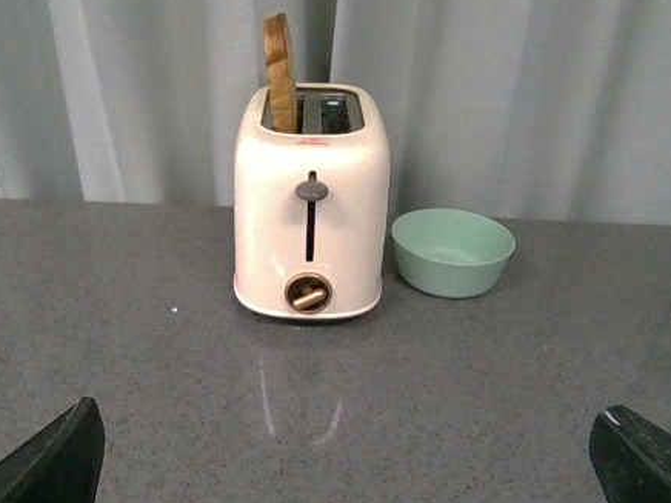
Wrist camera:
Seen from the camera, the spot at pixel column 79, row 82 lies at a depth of sixty-eight centimetres.
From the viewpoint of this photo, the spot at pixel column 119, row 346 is fifty-one centimetres away.
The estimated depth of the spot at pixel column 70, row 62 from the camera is sixty-eight centimetres.
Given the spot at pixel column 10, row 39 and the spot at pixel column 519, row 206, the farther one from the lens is the spot at pixel column 519, row 206.
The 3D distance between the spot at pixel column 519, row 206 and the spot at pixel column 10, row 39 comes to sixty-three centimetres.
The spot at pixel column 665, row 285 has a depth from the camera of sixty-five centimetres.
